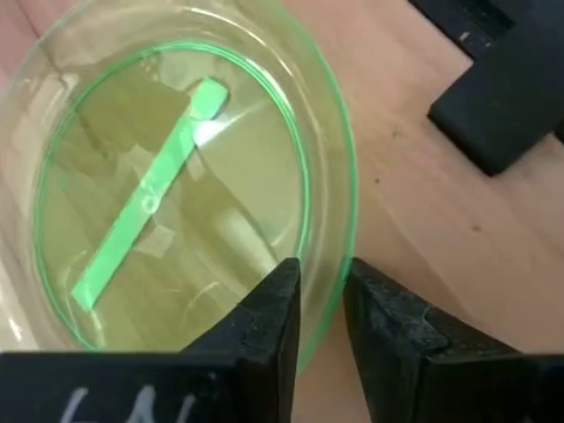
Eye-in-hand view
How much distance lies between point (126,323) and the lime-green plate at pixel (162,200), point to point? Between point (126,323) and the lime-green plate at pixel (162,200), the distance is 4.6 centimeters.
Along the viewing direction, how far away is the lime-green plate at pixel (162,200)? Looking through the camera, the lime-green plate at pixel (162,200) is about 13.4 centimeters away.
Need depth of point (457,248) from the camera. From where the picture was taken, point (457,248) is about 9.8 centimeters away.
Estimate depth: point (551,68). From the viewpoint of this photo, point (551,68) is 8.8 centimeters away.
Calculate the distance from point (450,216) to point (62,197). The segment joining point (450,216) and point (62,197) has a length of 14.3 centimeters.
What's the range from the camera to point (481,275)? From the viewpoint of this photo, point (481,275) is 9.5 centimeters away.
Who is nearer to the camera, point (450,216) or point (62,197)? Weighing point (450,216) against point (62,197) for camera distance, the nearer is point (450,216).
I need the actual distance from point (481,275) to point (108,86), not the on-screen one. As the crow flies, point (481,275) to point (108,86) is 14.6 centimeters.
